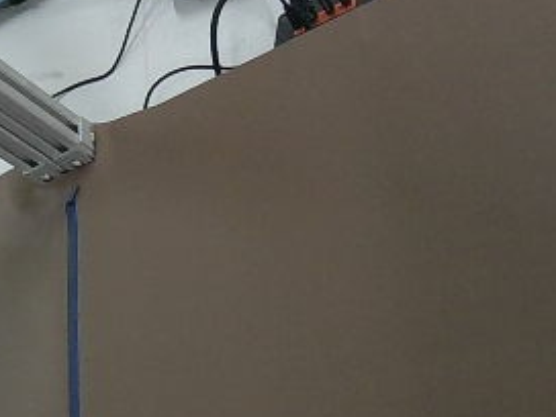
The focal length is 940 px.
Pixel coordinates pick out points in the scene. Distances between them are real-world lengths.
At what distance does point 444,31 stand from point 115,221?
0.275 meters

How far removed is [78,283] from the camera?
2.345ft

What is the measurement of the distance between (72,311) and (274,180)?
0.188m

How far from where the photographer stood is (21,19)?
3.535 ft

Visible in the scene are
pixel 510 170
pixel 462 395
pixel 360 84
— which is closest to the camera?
pixel 462 395

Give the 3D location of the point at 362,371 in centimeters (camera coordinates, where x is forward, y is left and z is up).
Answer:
(56.9, -5.0, -9.6)

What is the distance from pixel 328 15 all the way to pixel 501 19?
0.642ft

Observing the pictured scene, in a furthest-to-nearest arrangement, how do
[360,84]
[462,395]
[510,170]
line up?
[360,84] → [510,170] → [462,395]

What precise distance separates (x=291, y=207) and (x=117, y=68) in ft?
1.259

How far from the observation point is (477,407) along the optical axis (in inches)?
20.73

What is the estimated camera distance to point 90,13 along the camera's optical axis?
1016 mm

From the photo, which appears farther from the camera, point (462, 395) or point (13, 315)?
point (13, 315)

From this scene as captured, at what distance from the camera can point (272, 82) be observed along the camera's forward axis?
27.36 inches

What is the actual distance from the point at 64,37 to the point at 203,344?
51.2 centimetres

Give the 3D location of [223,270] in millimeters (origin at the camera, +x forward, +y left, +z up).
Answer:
(649, 37, -43)

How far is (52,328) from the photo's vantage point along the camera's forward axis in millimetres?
710

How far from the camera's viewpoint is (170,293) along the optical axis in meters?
0.666

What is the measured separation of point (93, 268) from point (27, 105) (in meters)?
0.133

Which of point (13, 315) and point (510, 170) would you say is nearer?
point (510, 170)

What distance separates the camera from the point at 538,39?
0.602 m

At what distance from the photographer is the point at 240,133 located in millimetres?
692

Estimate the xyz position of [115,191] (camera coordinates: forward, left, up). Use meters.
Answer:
(0.733, 0.127, 0.014)
